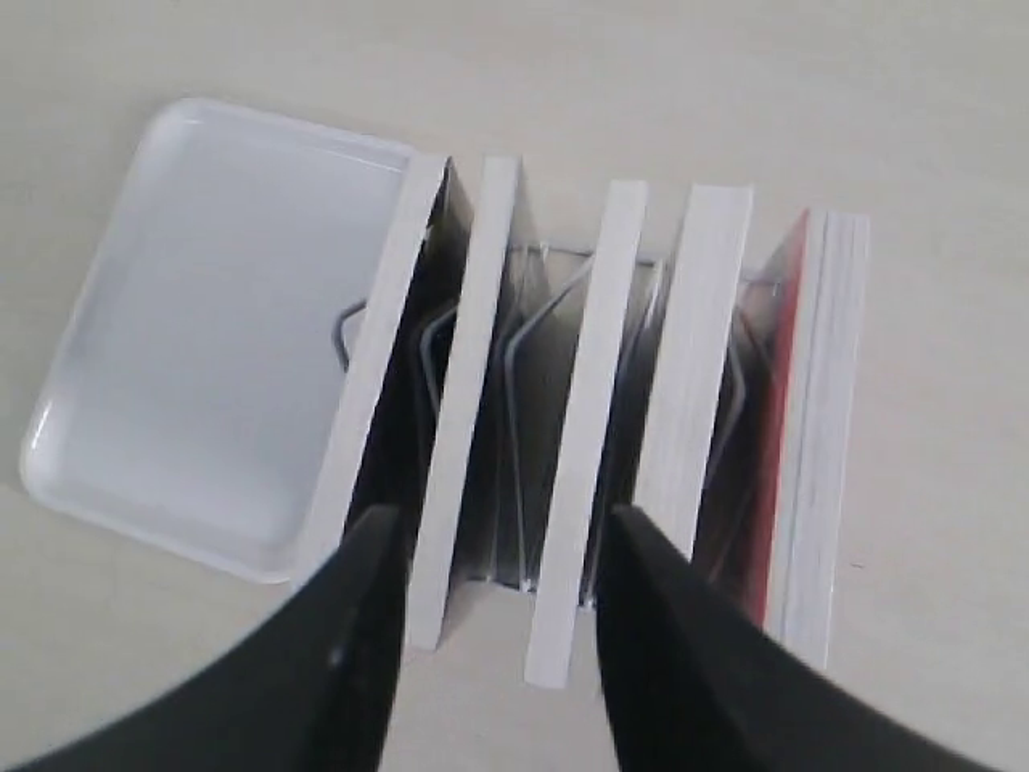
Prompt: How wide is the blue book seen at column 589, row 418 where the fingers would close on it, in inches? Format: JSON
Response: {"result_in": 0.5}

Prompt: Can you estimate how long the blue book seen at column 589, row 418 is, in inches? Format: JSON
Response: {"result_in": 5.6}

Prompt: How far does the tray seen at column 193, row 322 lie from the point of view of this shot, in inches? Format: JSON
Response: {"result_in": 18.5}

